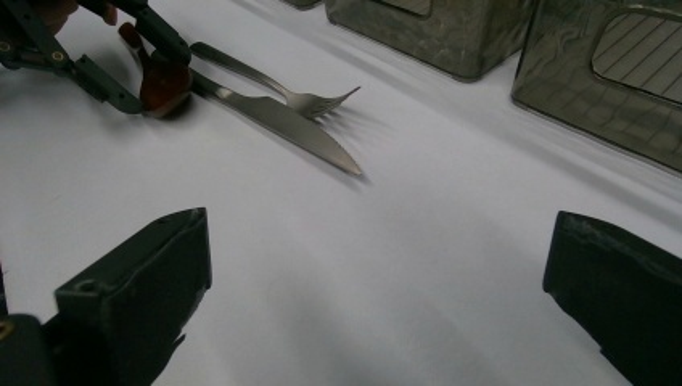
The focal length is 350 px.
(1) the depth at the fork at x=311, y=100 (inches)?
Solution: around 8.6 inches
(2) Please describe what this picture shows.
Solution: The picture shows a fork, a knife and a reddish-brown object resembling a spoon on a white surface, with dark gripper parts around them and translucent grey containers in the background.
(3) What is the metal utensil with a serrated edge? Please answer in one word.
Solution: Knife
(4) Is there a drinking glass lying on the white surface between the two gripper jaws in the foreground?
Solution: No, there is not.
(5) Roughly how far is the fork at x=311, y=100 from the knife at x=282, y=124 in the actual scene (inches)?
Solution: around 1.1 inches
